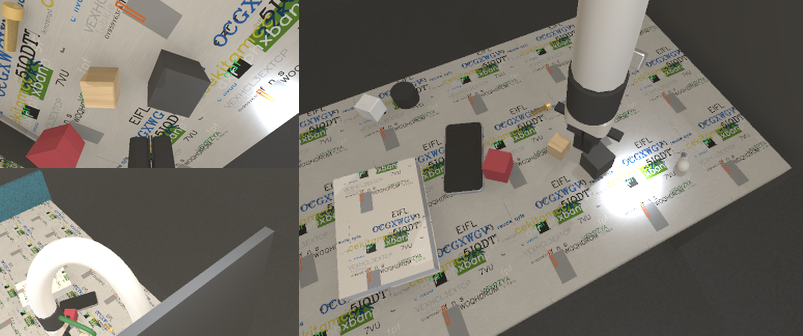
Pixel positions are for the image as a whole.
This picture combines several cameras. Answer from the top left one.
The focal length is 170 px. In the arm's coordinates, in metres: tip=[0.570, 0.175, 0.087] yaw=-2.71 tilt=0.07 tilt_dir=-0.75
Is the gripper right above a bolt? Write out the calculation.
Bolt: pixel (11, 24)
Where the gripper would land: (150, 87)
Error right in the picture ~ -0.120 m
Error up in the picture ~ 0.076 m
Picture right, in the arm's axes = (cos(yaw), sin(yaw)) = (cos(-2.71), sin(-2.71)) = (-0.908, -0.418)
Picture up, in the arm's axes = (-sin(yaw), cos(yaw)) = (0.418, -0.908)
Move = error right * picture right + error up * picture up = -0.120 * (-0.908, -0.418) + 0.076 * (0.418, -0.908) = (0.141, -0.019) m
Target = tip + move = (0.570, 0.175) + (0.141, -0.019) = (0.711, 0.156) m
Distance to move = sqrt(0.141**2 + (-0.019)**2) = 0.142 m
Lined up (within 0.02 m)? 0.142 >= 0.02, so no
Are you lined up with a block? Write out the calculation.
Block: pixel (176, 84)
Where the gripper would land: (150, 87)
Error right in the picture ~ 0.024 m
Error up in the picture ~ 0.030 m
Picture right, in the arm's axes = (cos(yaw), sin(yaw)) = (cos(-2.71), sin(-2.71)) = (-0.908, -0.418)
Picture up, in the arm's axes = (-sin(yaw), cos(yaw)) = (0.418, -0.908)
Move = error right * picture right + error up * picture up = 0.024 * (-0.908, -0.418) + 0.030 * (0.418, -0.908) = (-0.009, -0.037) m
Target = tip + move = (0.570, 0.175) + (-0.009, -0.037) = (0.561, 0.138) m
Distance to move = sqrt((-0.009)**2 + (-0.037)**2) = 0.038 m
Lined up (within 0.02 m)? 0.038 >= 0.02, so no
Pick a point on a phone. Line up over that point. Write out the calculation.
Phone: pixel (16, 142)
Where the gripper would land: (150, 87)
Error right in the picture ~ -0.188 m
Error up in the picture ~ -0.081 m
Picture right, in the arm's axes = (cos(yaw), sin(yaw)) = (cos(-2.71), sin(-2.71)) = (-0.908, -0.418)
Picture up, in the arm's axes = (-sin(yaw), cos(yaw)) = (0.418, -0.908)
Move = error right * picture right + error up * picture up = -0.188 * (-0.908, -0.418) + (-0.081) * (0.418, -0.908) = (0.137, 0.152) m
Target = tip + move = (0.570, 0.175) + (0.137, 0.152) = (0.707, 0.327) m
Distance to move = sqrt(0.137**2 + 0.152**2) = 0.205 m
Lined up already (within 0.02 m)? 0.205 >= 0.02, so no
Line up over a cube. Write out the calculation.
Cube: pixel (101, 87)
Where the gripper would land: (150, 87)
Error right in the picture ~ -0.045 m
Error up in the picture ~ 0.021 m
Picture right, in the arm's axes = (cos(yaw), sin(yaw)) = (cos(-2.71), sin(-2.71)) = (-0.908, -0.418)
Picture up, in the arm's axes = (-sin(yaw), cos(yaw)) = (0.418, -0.908)
Move = error right * picture right + error up * picture up = -0.045 * (-0.908, -0.418) + 0.021 * (0.418, -0.908) = (0.050, 0.000) m
Target = tip + move = (0.570, 0.175) + (0.050, 0.000) = (0.620, 0.175) m
Distance to move = sqrt(0.050**2 + 0.000**2) = 0.050 m
Lined up already (within 0.02 m)? 0.050 >= 0.02, so no
